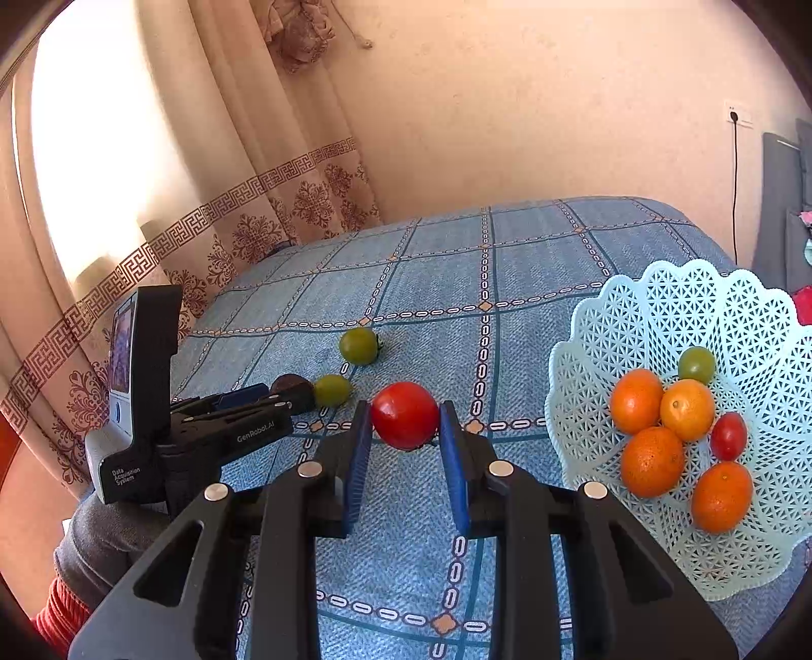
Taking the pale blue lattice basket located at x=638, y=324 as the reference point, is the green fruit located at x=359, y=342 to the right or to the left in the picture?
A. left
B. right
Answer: A. left
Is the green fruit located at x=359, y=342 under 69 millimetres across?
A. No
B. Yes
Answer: B. Yes
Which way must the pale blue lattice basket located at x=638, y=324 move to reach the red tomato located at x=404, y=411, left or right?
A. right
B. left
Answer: B. left
